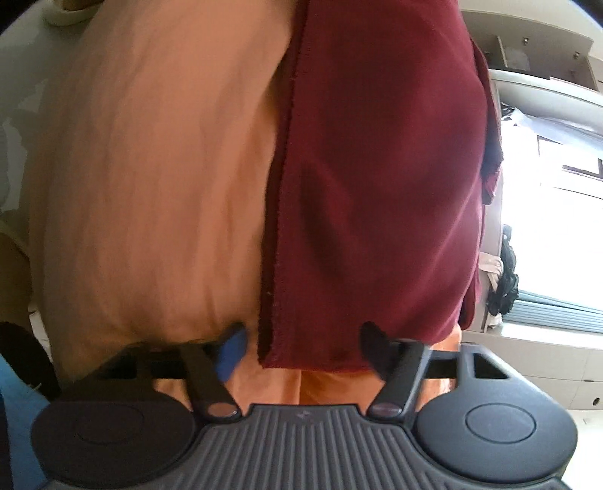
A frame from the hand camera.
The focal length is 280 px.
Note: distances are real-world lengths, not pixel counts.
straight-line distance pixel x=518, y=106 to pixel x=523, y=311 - 1.73 metres
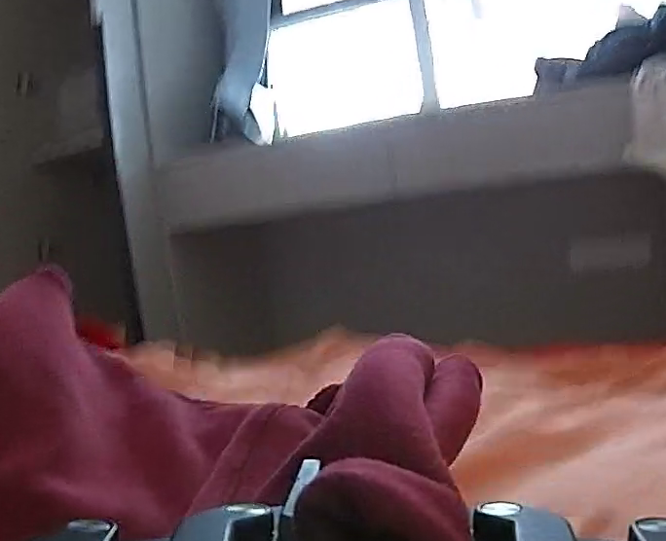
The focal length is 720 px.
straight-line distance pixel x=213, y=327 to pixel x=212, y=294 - 0.10 metres
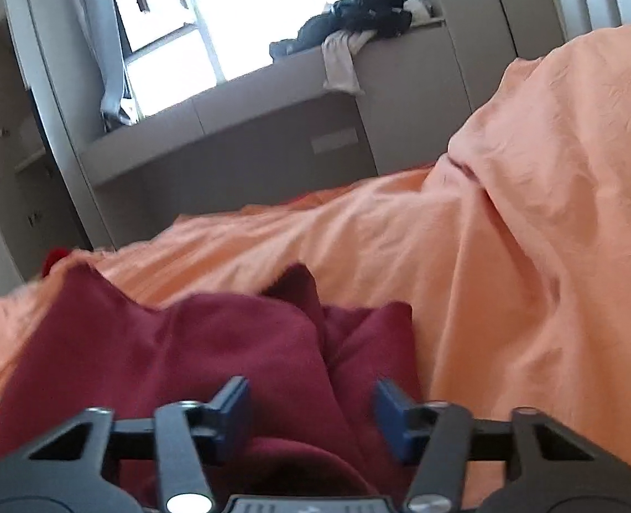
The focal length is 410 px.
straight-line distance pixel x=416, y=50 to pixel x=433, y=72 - 0.12 metres
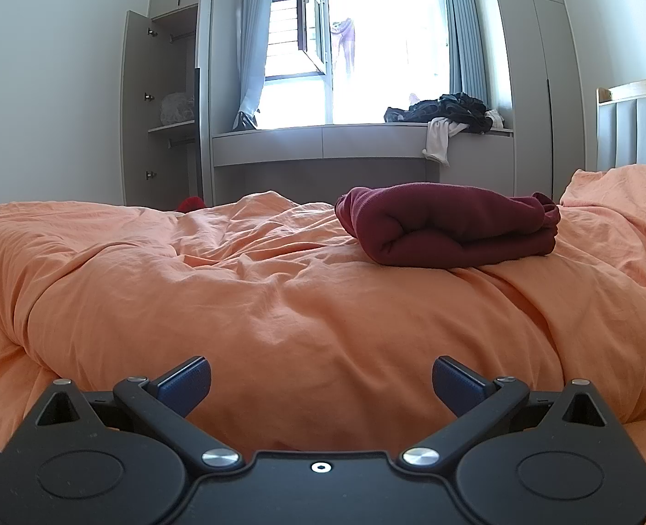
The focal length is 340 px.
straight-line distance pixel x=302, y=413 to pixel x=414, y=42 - 2.87 metres
